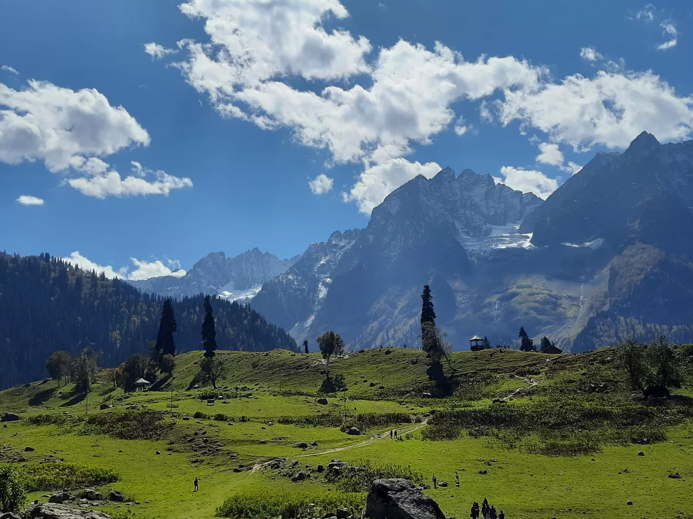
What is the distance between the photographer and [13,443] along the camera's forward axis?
66193 mm

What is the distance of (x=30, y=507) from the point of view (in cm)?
2850

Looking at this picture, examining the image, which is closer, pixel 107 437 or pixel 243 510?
pixel 243 510

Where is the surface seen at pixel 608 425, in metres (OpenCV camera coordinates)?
(34.44, 21.92, 64.24)

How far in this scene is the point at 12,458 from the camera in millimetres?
56735

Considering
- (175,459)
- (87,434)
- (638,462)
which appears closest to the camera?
(638,462)

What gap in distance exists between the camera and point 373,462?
52.5 m

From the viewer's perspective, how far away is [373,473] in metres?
47.5

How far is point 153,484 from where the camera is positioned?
1906 inches

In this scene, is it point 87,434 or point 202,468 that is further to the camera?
point 87,434

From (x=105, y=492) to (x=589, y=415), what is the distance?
62.0 meters

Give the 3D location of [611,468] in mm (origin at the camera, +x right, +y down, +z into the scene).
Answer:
(26171, 20694, 48300)

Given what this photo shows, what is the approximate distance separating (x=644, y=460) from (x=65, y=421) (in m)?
81.9

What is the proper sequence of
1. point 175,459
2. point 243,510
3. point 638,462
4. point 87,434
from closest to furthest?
point 243,510
point 638,462
point 175,459
point 87,434

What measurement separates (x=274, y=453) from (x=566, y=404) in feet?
158

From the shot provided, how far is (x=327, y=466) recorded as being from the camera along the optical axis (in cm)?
5015

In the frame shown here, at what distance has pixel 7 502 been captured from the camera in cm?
2874

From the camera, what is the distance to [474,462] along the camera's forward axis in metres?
53.2

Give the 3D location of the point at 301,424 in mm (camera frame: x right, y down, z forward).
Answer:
(-7332, 26742, 78878)

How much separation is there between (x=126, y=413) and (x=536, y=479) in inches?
2481

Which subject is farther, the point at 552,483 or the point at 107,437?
the point at 107,437

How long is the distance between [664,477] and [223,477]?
1674 inches

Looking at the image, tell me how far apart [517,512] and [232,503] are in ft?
74.4
